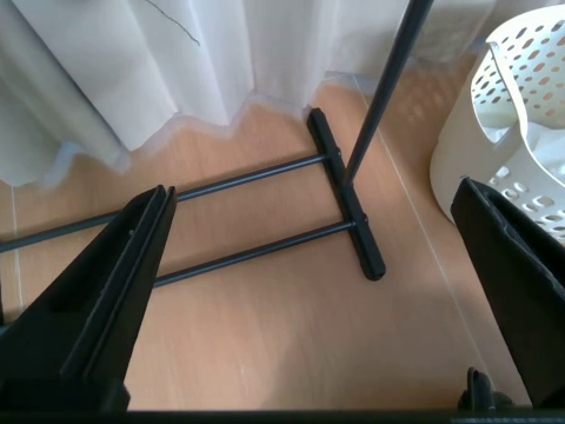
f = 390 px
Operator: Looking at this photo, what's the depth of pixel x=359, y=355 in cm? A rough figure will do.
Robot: 73 centimeters
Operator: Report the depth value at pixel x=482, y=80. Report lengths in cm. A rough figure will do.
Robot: 73 centimeters
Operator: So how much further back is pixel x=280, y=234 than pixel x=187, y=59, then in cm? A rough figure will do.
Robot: 14 centimeters
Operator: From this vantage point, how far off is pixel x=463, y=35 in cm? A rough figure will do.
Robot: 87 centimeters
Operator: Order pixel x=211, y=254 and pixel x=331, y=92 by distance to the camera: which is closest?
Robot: pixel x=211, y=254
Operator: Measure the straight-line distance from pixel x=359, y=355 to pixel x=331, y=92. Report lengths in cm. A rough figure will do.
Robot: 61 centimeters
